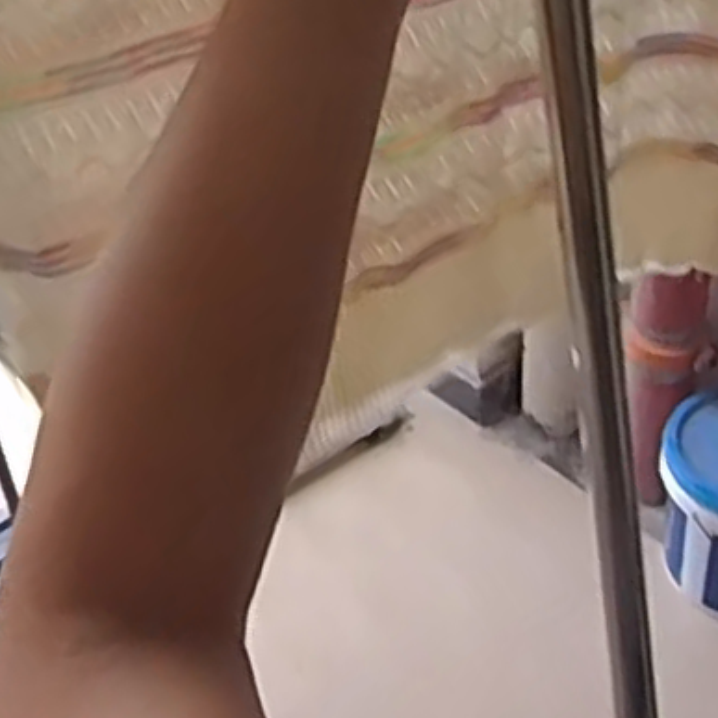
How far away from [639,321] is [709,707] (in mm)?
522

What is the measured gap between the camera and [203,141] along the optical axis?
0.296m

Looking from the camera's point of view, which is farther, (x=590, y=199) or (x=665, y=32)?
(x=665, y=32)

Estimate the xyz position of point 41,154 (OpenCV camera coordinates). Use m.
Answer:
(-0.107, -0.070, 0.379)

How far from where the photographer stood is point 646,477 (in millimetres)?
1637

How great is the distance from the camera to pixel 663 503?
172.1 cm

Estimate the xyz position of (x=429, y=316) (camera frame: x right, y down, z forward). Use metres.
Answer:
(0.030, -0.018, 0.462)

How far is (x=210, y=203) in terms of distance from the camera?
0.298 meters

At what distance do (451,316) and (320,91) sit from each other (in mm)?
175

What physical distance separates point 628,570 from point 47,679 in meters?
0.237

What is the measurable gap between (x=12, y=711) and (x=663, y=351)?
1421mm

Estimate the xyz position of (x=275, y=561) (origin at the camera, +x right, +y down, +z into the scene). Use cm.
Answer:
(-12.7, 31.1, 178.2)

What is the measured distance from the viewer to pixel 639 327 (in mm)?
1595

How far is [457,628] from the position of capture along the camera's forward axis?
1.592 metres

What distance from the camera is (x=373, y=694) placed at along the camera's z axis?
1.557 m

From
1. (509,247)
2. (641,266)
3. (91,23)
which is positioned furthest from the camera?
(641,266)

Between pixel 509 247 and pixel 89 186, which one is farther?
pixel 509 247

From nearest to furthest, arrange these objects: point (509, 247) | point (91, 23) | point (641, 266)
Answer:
point (91, 23) < point (509, 247) < point (641, 266)

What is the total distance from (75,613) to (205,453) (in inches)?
1.97

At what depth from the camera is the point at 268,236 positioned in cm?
31.1

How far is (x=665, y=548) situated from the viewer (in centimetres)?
169.2

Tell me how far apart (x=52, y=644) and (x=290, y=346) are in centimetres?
9.9
